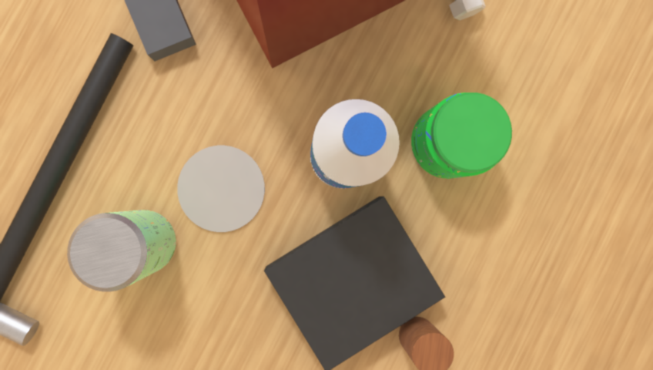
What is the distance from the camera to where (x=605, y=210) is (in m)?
0.627

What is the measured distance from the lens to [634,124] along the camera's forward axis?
63.1 cm

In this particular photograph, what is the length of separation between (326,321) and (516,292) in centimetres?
21.0

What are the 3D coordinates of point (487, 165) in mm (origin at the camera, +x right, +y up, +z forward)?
(145, 18, 523)

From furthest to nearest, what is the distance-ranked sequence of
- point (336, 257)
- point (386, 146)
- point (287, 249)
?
point (287, 249)
point (336, 257)
point (386, 146)

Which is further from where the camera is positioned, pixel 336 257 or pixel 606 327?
pixel 606 327

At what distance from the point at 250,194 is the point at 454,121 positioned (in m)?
0.222

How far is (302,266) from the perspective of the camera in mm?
572

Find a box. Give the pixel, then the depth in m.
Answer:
[353, 283], 0.574 m

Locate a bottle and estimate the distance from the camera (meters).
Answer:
[357,140], 0.405 meters

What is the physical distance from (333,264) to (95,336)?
0.259 metres

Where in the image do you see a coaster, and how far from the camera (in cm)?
(221, 188), 60.6 cm

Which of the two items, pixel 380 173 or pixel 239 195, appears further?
pixel 239 195

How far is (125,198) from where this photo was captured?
605mm

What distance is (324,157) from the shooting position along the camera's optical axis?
457 millimetres

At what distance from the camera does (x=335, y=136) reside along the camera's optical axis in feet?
1.436

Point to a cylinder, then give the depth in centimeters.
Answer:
[426, 344], 54.0 centimeters

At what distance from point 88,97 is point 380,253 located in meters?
0.330

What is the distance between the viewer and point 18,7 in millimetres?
604

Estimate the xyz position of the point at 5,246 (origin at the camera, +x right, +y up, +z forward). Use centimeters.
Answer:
(-31.7, -6.0, 57.4)

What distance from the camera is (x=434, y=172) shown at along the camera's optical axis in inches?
23.14
